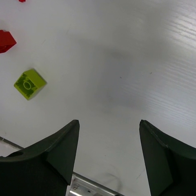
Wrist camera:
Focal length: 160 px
Input: How much farther off is the spot at pixel (13, 93) than the spot at pixel (141, 22) (inches)?
Output: 4.6 inches
Input: Need depth of the spot at pixel (185, 74) from the camera. (in inches)
Output: 7.6 inches
Input: In this image, which is closer: the lime brick at (29, 84) or the spot at pixel (133, 183)?
Output: The lime brick at (29, 84)
Input: distance from camera to the spot at pixel (79, 80) (inches)?
Output: 9.7 inches
Input: what is distance between the lime brick at (29, 84) and the spot at pixel (154, 72)
(in inches)
Output: 7.3 inches
